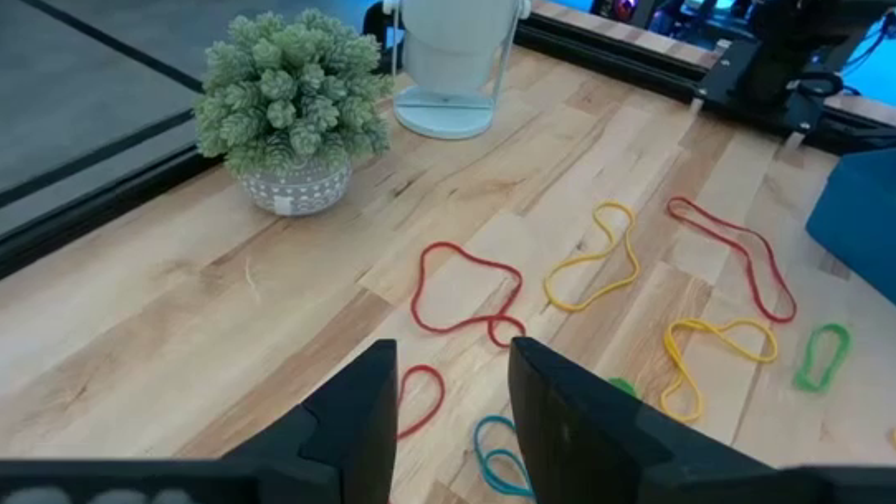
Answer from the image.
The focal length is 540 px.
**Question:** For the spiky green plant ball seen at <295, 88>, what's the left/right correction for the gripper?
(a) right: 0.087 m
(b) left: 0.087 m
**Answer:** (b) left: 0.087 m

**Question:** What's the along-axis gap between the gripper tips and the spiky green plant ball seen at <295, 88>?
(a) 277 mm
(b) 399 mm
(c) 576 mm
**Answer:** (a) 277 mm

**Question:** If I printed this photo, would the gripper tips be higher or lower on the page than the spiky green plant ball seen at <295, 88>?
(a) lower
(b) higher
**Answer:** (a) lower

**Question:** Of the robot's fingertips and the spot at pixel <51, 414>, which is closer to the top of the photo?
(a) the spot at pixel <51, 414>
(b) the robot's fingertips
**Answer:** (b) the robot's fingertips

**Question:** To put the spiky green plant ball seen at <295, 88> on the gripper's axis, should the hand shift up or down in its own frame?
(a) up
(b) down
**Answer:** (a) up

